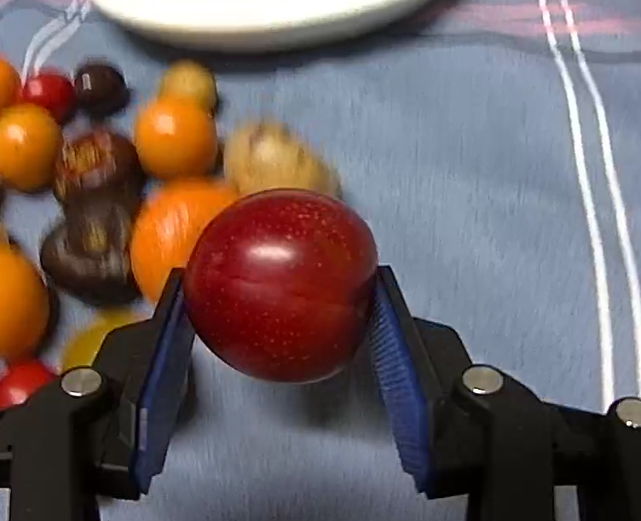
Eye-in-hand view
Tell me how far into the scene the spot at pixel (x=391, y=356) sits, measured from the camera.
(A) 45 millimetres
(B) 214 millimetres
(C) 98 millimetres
C
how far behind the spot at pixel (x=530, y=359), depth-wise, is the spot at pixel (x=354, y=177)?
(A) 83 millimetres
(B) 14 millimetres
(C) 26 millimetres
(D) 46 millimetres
D
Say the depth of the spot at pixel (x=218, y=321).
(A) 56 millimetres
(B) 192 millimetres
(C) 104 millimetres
C
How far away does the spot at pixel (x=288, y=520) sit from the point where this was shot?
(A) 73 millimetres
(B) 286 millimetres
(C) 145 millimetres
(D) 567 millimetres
C
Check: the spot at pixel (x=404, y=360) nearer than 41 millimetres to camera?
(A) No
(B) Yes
A
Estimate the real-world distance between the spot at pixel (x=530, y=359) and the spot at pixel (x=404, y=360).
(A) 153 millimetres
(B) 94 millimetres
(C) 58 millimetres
B
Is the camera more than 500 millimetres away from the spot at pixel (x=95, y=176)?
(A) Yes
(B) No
B
